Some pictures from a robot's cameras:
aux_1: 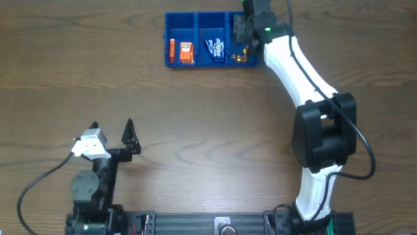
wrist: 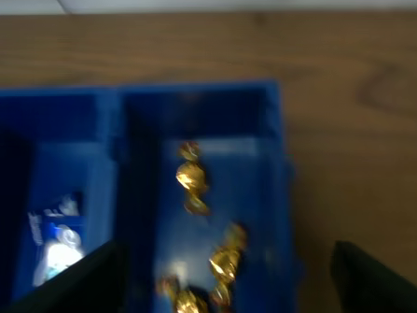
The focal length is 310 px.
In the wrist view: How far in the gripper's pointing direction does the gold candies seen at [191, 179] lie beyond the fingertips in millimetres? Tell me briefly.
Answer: Roughly 122 mm.
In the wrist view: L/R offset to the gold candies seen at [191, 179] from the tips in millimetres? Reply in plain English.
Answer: 36 mm to the left to line up with the gold candies seen at [191, 179].
